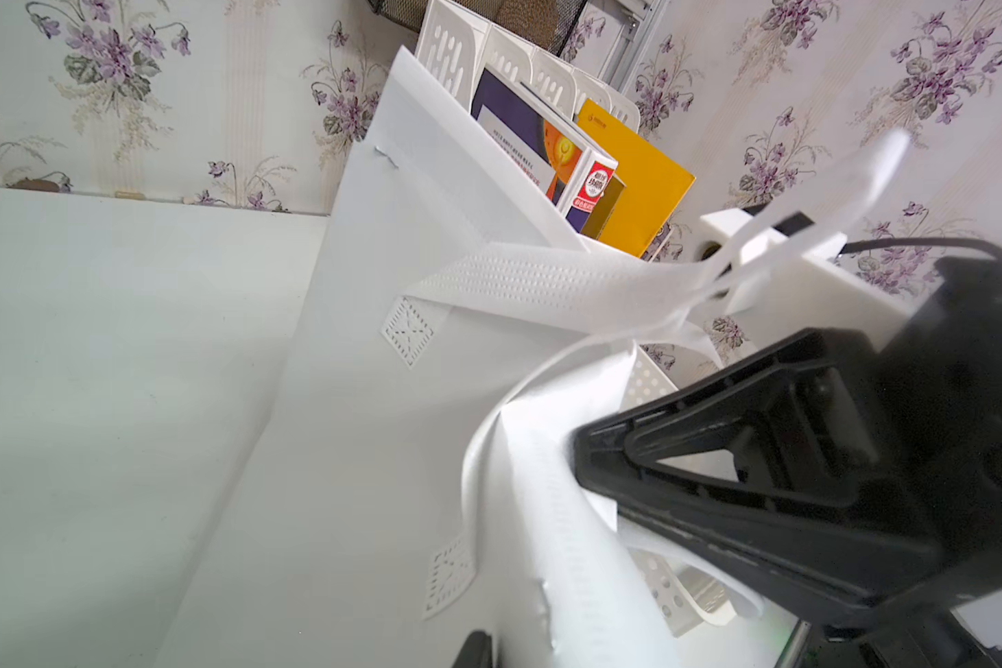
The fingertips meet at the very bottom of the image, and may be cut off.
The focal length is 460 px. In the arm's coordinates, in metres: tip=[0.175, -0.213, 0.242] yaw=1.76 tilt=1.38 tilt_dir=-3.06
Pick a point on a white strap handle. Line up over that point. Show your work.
White strap handle: pixel (568, 551)
Spot straight below the gripper: (543, 648)
Offset right in the image ≈ -0.006 m, after correcting for the viewing angle (in raw pixels, the point is right of the landing spot)
Offset up in the image ≈ 0.008 m
Image right, in the arm's axes = (cos(yaw), sin(yaw)) = (cos(1.76), sin(1.76)) = (-0.188, 0.982)
Image up, in the arm's axes = (-sin(yaw), cos(yaw)) = (-0.982, -0.188)
Move = offset right × image right + offset up × image up = -0.006 × (-0.188, 0.982) + 0.008 × (-0.982, -0.188) = (-0.007, -0.007) m
Goal = tip + move = (0.175, -0.213) + (-0.007, -0.007) = (0.168, -0.220) m
Distance to move = √((-0.007)² + (-0.007)²) = 0.010 m
Lined up to begin with (within 0.02 m)? 0.010 < 0.02, so yes
